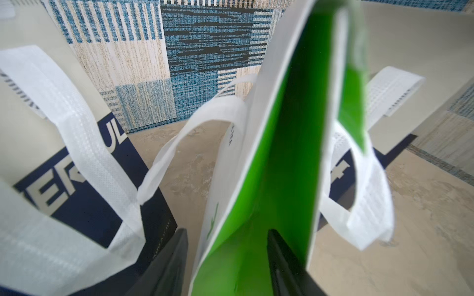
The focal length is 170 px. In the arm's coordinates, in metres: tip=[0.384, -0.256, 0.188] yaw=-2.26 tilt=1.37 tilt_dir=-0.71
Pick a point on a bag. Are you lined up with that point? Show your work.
Bag: pixel (48, 265)
Spot straight below the gripper: below the picture
Gap right in the picture ≈ -0.083 m
Gap up in the picture ≈ -0.017 m, ignoring height (the point only appears above the landing spot because of the viewpoint)
Picture right, in the arm's axes = (cos(yaw), sin(yaw)) = (cos(-2.26), sin(-2.26)) = (-0.636, -0.772)
Picture up, in the arm's axes = (-sin(yaw), cos(yaw)) = (0.772, -0.636)
Move = gap right × picture right + gap up × picture up = -0.083 × (-0.636, -0.772) + (-0.017) × (0.772, -0.636) = (0.040, 0.075) m
Goal = tip + move = (0.384, -0.256) + (0.040, 0.075) = (0.424, -0.181) m
Length of the move = √(0.040² + 0.075²) = 0.085 m
Lined up (within 0.02 m)? 0.085 ≥ 0.02, so no
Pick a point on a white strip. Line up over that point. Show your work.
White strip: pixel (60, 96)
Spot straight below the gripper: below the picture
Gap right in the picture ≈ -0.098 m
Gap up in the picture ≈ 0.045 m
Picture right, in the arm's axes = (cos(yaw), sin(yaw)) = (cos(-2.26), sin(-2.26)) = (-0.636, -0.772)
Picture up, in the arm's axes = (-sin(yaw), cos(yaw)) = (0.772, -0.636)
Move = gap right × picture right + gap up × picture up = -0.098 × (-0.636, -0.772) + 0.045 × (0.772, -0.636) = (0.097, 0.047) m
Goal = tip + move = (0.384, -0.256) + (0.097, 0.047) = (0.481, -0.209) m
Length of the move = √(0.097² + 0.047²) = 0.108 m
Already lined up (within 0.02 m)? 0.108 ≥ 0.02, so no
